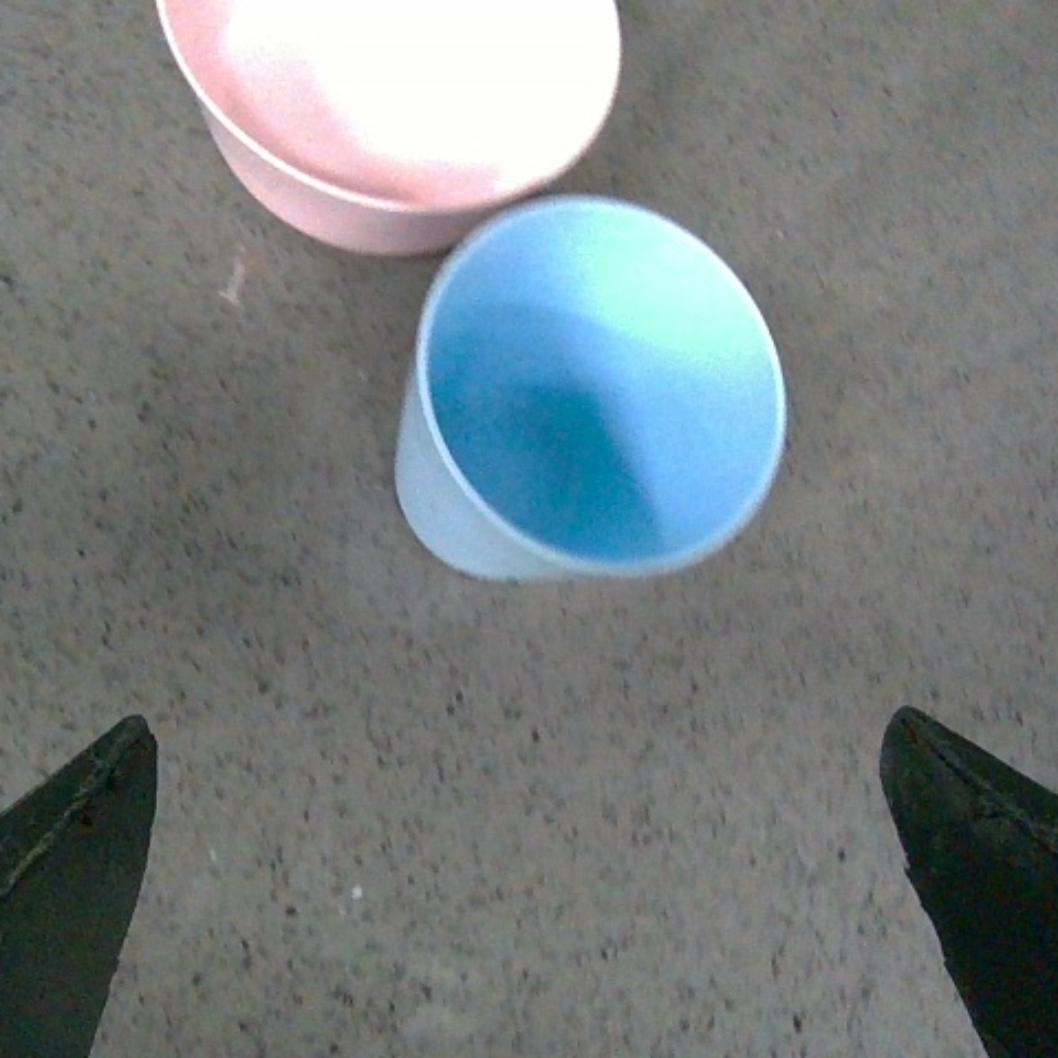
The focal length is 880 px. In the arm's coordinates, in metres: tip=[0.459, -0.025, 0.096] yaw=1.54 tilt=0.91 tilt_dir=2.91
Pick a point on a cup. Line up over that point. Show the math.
Cup: at (567, 479)
Going straight down, the gripper lands at: (340, 804)
Error right in the image ≈ 0.057 m
Error up in the image ≈ 0.089 m
Image right, in the arm's axes = (cos(yaw), sin(yaw)) = (cos(1.54), sin(1.54)) = (0.031, 1.000)
Image up, in the arm's axes = (-sin(yaw), cos(yaw)) = (-1.000, 0.031)
Move = error right · image right + error up · image up = 0.057 · (0.031, 1.000) + 0.089 · (-1.000, 0.031) = (-0.087, 0.060) m
Goal = tip + move = (0.459, -0.025) + (-0.087, 0.060) = (0.372, 0.035) m
Distance to move = √((-0.087)² + 0.060²) = 0.106 m
Already lined up (within 0.02 m)? 0.106 ≥ 0.02, so no
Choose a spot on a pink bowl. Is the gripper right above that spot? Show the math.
Pink bowl: at (382, 122)
Going straight down, the gripper lands at: (340, 804)
Error right in the image ≈ -0.003 m
Error up in the image ≈ 0.190 m
Image right, in the arm's axes = (cos(yaw), sin(yaw)) = (cos(1.54), sin(1.54)) = (0.031, 1.000)
Image up, in the arm's axes = (-sin(yaw), cos(yaw)) = (-1.000, 0.031)
Move = error right · image right + error up · image up = -0.003 · (0.031, 1.000) + 0.190 · (-1.000, 0.031) = (-0.190, 0.003) m
Goal = tip + move = (0.459, -0.025) + (-0.190, 0.003) = (0.269, -0.022) m
Distance to move = √((-0.190)² + 0.003²) = 0.190 m
Lined up (within 0.02 m)? 0.190 ≥ 0.02, so no
